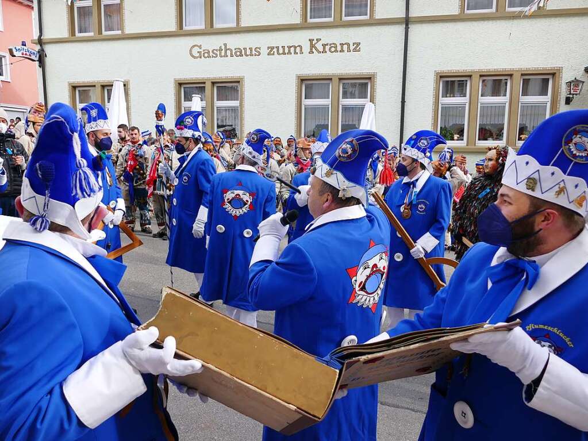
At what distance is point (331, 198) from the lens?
2.27m

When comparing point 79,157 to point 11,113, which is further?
point 11,113

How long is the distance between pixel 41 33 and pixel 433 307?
1876 cm

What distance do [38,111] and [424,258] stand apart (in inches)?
300

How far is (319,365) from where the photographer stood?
4.18 ft

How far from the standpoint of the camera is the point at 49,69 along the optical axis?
53.9 ft

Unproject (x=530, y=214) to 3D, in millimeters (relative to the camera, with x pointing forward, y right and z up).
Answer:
(1483, 786, 19)

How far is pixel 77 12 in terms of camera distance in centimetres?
1623

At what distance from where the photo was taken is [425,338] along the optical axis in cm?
129

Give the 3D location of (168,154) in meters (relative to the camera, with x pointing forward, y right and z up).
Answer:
(8.86, -2.50, 1.31)

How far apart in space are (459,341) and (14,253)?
4.34ft

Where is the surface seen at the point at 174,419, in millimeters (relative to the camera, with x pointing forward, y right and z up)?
(3279, -877, -1459)

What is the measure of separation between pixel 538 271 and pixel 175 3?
1606 cm

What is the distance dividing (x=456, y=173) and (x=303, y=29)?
825cm

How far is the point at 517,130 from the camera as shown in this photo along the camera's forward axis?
13.4 metres

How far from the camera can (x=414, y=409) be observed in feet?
11.4

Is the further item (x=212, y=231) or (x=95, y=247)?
(x=212, y=231)

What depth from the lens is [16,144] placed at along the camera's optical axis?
23.0 ft

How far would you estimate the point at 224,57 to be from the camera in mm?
14812

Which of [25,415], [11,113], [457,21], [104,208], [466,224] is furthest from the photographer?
[11,113]

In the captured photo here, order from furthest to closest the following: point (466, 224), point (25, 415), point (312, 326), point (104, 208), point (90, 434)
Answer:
point (466, 224) > point (312, 326) > point (104, 208) > point (90, 434) > point (25, 415)

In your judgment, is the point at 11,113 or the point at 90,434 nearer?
the point at 90,434

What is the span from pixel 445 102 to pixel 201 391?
44.8 feet
